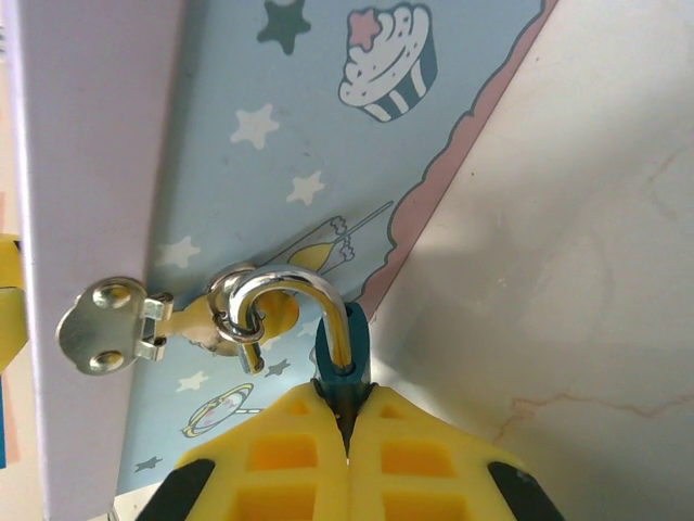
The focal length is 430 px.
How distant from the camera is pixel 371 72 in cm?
6.6

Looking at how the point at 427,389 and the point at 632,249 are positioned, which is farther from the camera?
the point at 427,389

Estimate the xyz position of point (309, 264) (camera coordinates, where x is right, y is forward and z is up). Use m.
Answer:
(-0.007, 0.089, -0.001)

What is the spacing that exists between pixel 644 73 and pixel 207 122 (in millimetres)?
63

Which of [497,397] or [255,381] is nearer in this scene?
[497,397]

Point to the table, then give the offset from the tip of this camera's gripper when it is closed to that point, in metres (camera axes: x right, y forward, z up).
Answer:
(564, 271), offset (0.035, -0.023, 0.032)

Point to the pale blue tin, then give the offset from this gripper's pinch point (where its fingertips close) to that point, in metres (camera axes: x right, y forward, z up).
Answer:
[271,119], offset (-0.013, -0.029, 0.055)

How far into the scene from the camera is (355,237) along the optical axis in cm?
9.0

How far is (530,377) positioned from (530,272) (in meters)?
0.019

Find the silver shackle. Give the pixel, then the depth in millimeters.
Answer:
(288,284), 77 millimeters

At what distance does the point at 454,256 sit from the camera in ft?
0.295

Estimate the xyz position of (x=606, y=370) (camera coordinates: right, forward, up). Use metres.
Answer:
(0.041, 0.066, -0.017)

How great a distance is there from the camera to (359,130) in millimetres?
72

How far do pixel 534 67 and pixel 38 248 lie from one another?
0.086 meters

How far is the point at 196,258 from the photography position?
7.6cm

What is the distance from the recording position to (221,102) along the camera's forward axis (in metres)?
0.060

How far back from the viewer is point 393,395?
86mm

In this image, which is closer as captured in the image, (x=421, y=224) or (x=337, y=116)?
(x=337, y=116)

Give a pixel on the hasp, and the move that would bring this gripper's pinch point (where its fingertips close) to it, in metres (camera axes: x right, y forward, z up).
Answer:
(108, 326), offset (-0.043, -0.019, 0.022)

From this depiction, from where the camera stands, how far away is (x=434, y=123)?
0.255 feet

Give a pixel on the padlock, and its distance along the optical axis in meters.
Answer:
(343, 357), 0.084 meters
